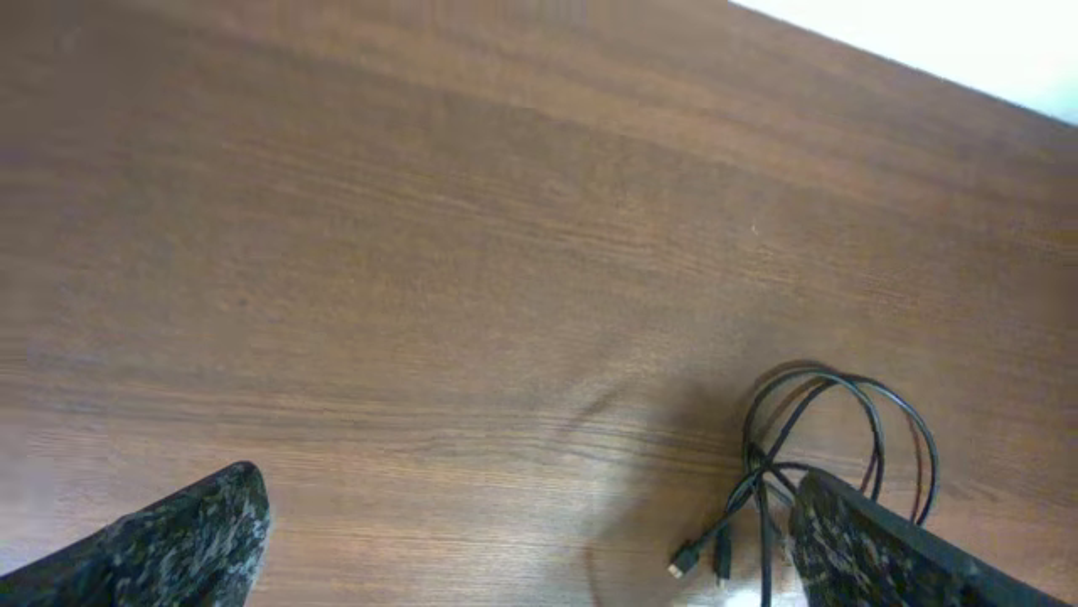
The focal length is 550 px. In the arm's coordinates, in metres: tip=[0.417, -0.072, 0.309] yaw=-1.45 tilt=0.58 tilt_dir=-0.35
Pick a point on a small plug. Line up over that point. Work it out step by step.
Small plug: at (686, 557)
Where the gripper would land: (415, 371)
Offset right in the picture: about 0.225 m
Offset up in the picture: about -0.157 m
Picture right, in the arm's axes = (cos(yaw), sin(yaw)) = (cos(-1.45), sin(-1.45)) = (0.121, -0.993)
Picture up, in the arm's axes = (-sin(yaw), cos(yaw)) = (0.993, 0.121)
Move = offset right * picture right + offset up * picture up = 0.225 * (0.121, -0.993) + (-0.157) * (0.993, 0.121) = (-0.129, -0.242) m
Goal = tip + move = (0.417, -0.072) + (-0.129, -0.242) = (0.288, -0.314) m
Length of the move = sqrt((-0.129)^2 + (-0.242)^2) = 0.274 m
Lined up to begin with (within 0.02 m)? 0.274 >= 0.02, so no
